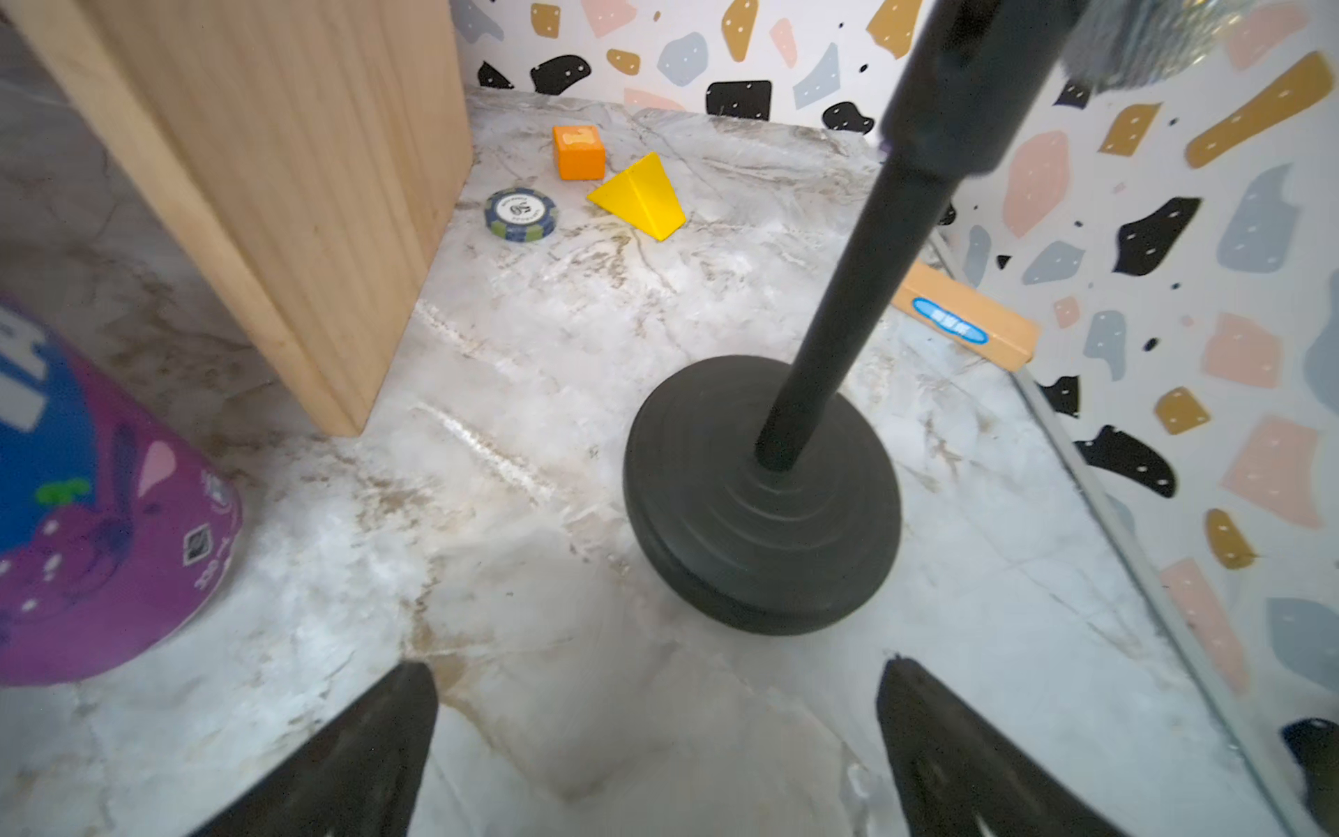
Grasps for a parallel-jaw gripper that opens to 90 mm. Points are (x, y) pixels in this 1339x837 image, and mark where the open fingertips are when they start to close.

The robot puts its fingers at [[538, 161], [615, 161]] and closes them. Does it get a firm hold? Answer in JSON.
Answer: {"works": true}

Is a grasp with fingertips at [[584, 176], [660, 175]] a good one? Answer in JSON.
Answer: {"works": false, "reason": "finger_hits_object"}

